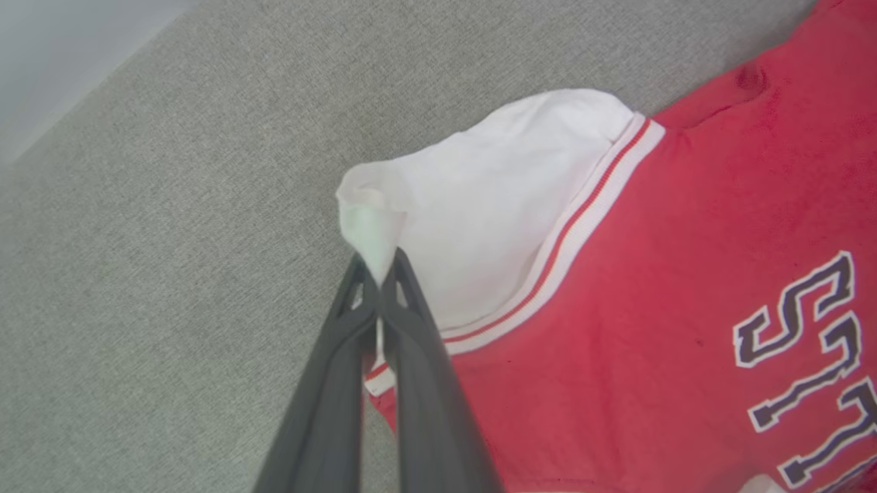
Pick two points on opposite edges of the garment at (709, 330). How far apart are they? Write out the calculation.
True span ≈ 19.0 cm
Edges: (618, 101), (767, 474)
Span in pixels = √((767 − 618)² + (474 − 101)²) = 402 px
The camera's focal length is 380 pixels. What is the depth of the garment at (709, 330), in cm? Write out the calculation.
Depth = focal length × true span ÷ span in pixels = 380 × 19.0 ÷ 402 = 18.0 cm
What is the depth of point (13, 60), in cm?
32.2
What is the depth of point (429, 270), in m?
0.175
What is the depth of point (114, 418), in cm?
18.2
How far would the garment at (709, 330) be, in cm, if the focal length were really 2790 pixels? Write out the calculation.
Depth = focal length × true span ÷ span in pixels = 2790 × 19.0 ÷ 402 = 131.9 cm
